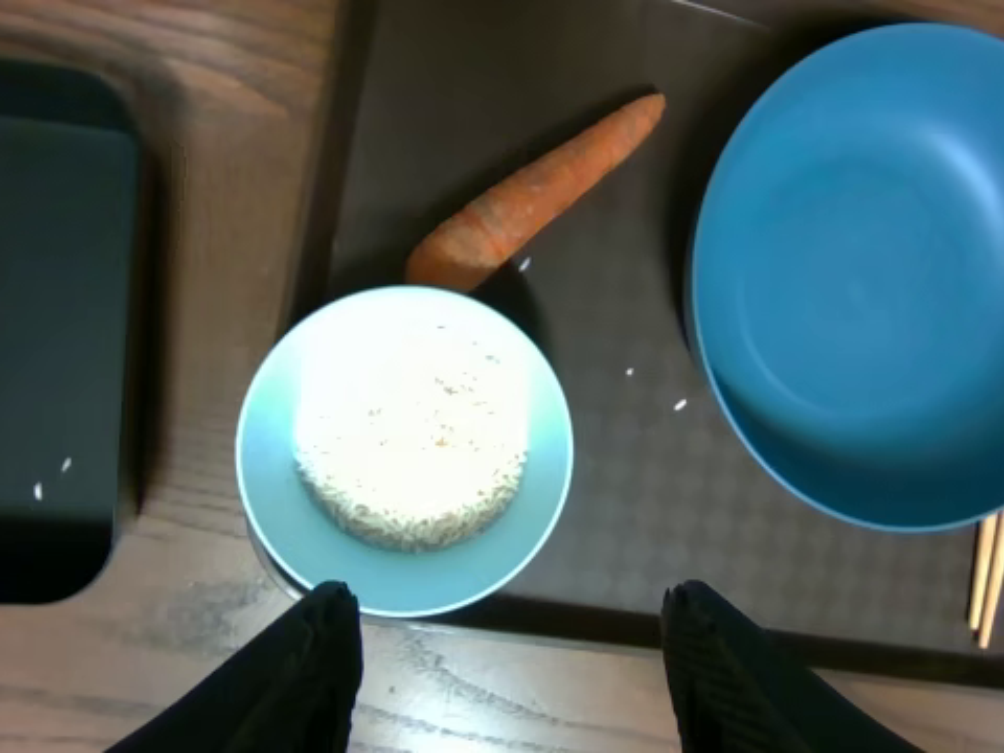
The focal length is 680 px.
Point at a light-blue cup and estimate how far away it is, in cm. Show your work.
Location: (421, 584)
Endpoints: (237, 451), (572, 451)
Size in pixels = 572 - 237 = 335 px
True size ≈ 12.0 cm
Distance = focal length * true size / size in pixels = 680 * 12.0 / 335 = 24.4 cm
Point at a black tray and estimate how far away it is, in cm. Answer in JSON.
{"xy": [471, 80], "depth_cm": 28.5}
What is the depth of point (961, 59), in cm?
27.3
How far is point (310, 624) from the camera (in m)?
0.080
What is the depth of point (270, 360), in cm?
23.2
